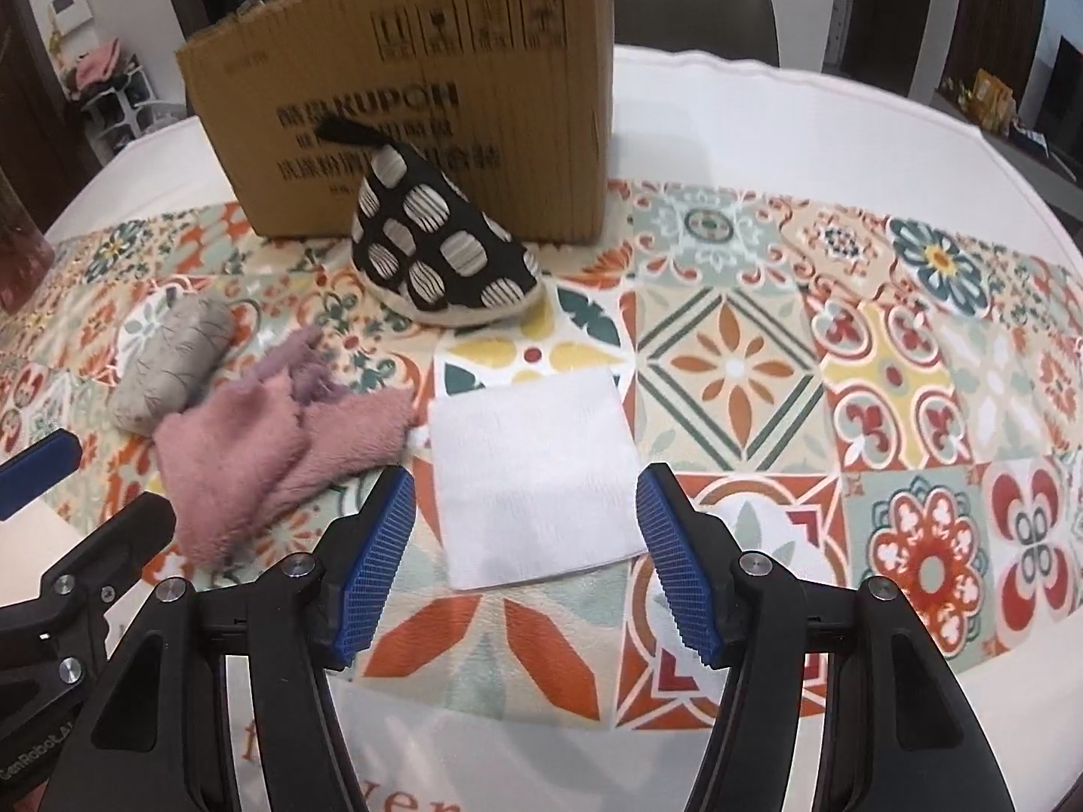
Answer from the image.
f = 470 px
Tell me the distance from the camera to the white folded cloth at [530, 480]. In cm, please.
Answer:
Around 16.7 cm.
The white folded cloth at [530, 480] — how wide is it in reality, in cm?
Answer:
It measures about 7.7 cm.
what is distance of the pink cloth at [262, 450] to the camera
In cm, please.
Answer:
Depth: 16.5 cm.
